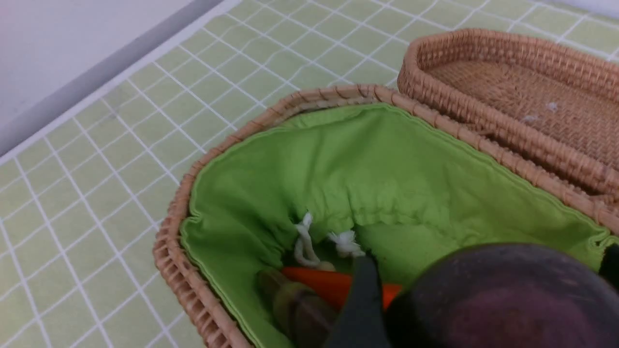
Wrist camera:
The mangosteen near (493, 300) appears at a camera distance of 3.3 inches.
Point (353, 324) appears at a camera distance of 3.3 inches.
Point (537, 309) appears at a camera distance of 3.2 inches.
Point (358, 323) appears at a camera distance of 3.3 inches.
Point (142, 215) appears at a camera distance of 17.0 inches.
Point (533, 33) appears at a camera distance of 17.7 inches.
